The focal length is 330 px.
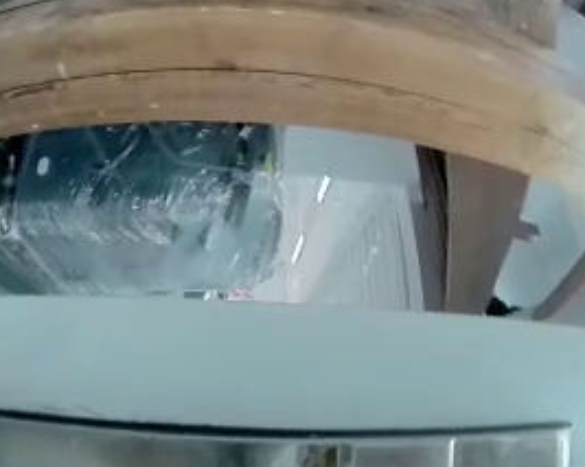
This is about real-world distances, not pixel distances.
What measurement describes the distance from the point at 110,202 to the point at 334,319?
2.571 feet

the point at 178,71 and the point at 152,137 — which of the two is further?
the point at 152,137

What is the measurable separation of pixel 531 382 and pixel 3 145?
122.9cm

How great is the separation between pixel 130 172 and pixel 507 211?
92.6 cm

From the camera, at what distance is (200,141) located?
0.80 metres

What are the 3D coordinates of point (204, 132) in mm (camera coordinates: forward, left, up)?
(804, 200, 248)

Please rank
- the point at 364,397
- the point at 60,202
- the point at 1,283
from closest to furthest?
the point at 364,397 < the point at 60,202 < the point at 1,283

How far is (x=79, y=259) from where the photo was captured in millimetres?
875

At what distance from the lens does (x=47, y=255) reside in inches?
33.41

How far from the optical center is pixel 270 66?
1.203 ft

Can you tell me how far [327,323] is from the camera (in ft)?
0.43

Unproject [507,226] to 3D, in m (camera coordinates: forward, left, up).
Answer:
(0.873, -0.574, 0.047)

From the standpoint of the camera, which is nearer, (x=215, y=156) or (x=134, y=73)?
(x=134, y=73)

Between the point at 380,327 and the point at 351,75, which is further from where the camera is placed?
the point at 351,75

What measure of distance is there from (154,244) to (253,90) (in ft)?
1.90

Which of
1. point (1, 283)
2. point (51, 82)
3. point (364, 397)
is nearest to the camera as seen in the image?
point (364, 397)

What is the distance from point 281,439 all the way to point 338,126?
391 millimetres

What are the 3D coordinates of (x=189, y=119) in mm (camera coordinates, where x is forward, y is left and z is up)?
(415, 122, 147)

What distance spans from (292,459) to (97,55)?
0.42 metres

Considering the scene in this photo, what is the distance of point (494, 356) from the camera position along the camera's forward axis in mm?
142

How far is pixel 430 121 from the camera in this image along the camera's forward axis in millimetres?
421

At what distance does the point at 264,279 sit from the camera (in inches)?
40.20

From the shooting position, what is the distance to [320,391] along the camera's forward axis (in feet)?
0.39
